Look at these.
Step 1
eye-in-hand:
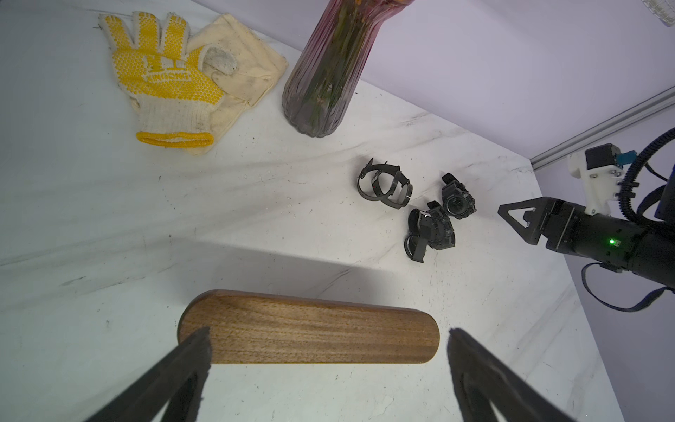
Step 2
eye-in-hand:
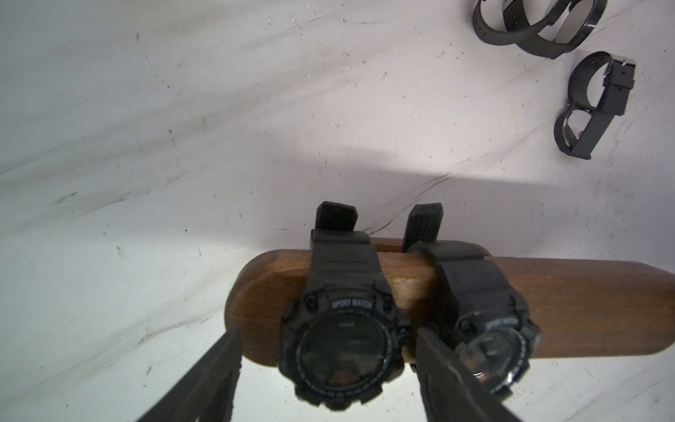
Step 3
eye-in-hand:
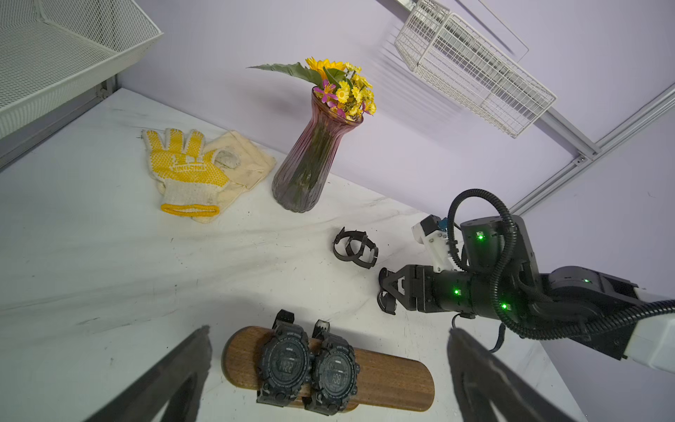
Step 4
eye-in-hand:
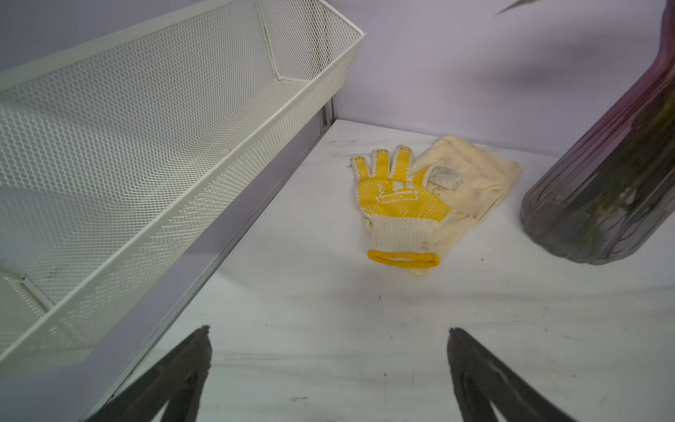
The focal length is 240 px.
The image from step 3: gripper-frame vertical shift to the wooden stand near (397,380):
Down 8.3 inches.
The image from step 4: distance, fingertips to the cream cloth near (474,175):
13.6 inches.
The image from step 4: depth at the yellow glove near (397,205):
12.1 inches.
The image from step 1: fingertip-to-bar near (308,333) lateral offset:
Left 0.8 inches.
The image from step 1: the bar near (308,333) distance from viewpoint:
8.1 inches.
